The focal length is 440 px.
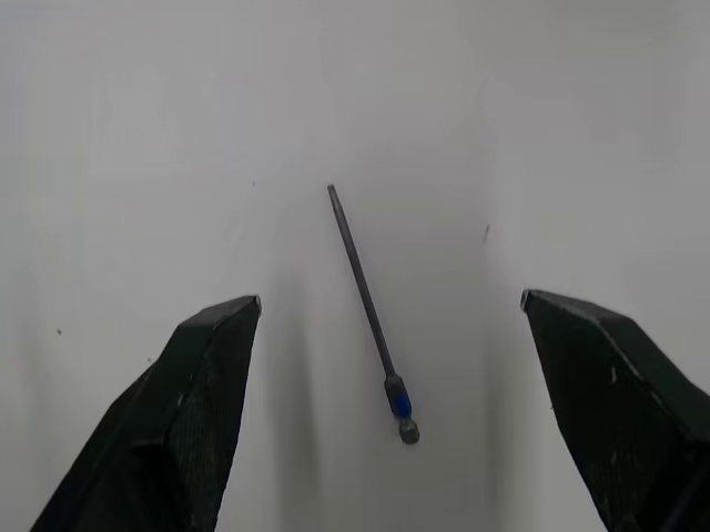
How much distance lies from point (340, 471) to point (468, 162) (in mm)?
115

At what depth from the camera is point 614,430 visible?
6.9cm

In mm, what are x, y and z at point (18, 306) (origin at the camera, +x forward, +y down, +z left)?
(141, 13, 108)

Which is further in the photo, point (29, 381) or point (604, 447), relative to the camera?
point (29, 381)

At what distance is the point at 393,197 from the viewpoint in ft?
0.490

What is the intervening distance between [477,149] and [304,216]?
0.210 ft

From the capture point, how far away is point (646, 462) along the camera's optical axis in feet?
0.205

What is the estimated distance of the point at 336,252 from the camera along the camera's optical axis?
0.148m

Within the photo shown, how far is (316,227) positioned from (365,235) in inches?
0.66

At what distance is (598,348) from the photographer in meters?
0.073

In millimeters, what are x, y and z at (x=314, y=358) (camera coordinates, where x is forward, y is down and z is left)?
(149, 31, 12)

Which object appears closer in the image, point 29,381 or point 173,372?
point 173,372

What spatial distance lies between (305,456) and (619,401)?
10.8 cm

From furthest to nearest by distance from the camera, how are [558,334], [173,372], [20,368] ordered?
[20,368] > [558,334] > [173,372]

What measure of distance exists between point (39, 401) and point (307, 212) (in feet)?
0.360

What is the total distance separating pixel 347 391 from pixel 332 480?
31 mm

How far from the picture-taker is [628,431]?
0.066 m

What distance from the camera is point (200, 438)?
0.066 meters

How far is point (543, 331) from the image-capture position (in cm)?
9.3

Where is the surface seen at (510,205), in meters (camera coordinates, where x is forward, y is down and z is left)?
(0.152, -0.021, -0.056)

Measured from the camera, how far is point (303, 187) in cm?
14.7

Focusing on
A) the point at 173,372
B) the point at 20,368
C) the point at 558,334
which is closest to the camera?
the point at 173,372
